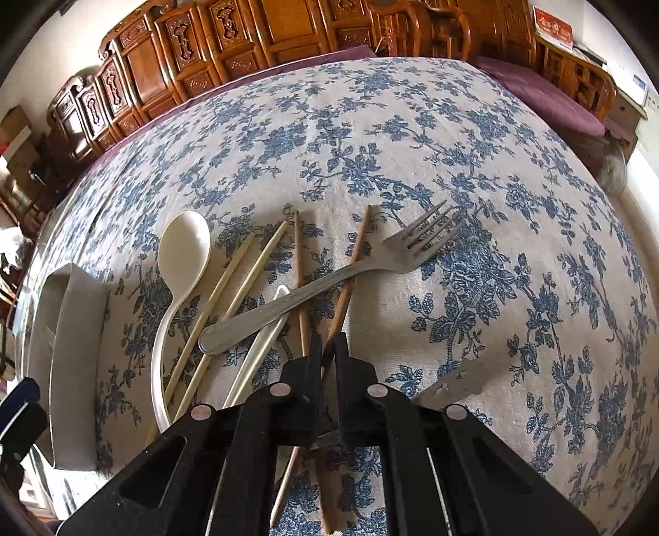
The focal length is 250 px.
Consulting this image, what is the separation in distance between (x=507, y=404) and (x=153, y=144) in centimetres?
59.1

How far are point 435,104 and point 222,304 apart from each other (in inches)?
12.18

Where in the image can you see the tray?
(76, 330)

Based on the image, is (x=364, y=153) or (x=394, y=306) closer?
(x=394, y=306)

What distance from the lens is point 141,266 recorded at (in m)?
0.196

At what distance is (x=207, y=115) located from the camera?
33.4 cm

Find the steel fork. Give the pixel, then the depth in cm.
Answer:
(330, 285), 14.9 cm

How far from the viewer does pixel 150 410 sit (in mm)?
132

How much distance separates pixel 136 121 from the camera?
84.3 cm

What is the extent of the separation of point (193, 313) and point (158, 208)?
157mm

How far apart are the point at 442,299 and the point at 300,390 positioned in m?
0.096

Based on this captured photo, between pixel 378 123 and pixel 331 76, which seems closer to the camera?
pixel 378 123

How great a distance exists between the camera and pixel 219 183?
223mm

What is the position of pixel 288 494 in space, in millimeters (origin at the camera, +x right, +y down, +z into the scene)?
(-22, 117, 100)

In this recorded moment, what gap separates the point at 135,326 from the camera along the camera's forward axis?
0.546ft

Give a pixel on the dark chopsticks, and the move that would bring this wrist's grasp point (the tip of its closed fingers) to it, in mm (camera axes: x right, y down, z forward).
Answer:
[357,252], offset (17, -53, 28)

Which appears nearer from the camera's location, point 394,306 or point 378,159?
point 394,306

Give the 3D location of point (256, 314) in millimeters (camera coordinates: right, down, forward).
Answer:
(-42, 21, 145)

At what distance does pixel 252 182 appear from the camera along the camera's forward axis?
0.210 m

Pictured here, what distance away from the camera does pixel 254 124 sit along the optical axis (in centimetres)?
26.9

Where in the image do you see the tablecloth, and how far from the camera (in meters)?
[494, 165], 0.174 meters
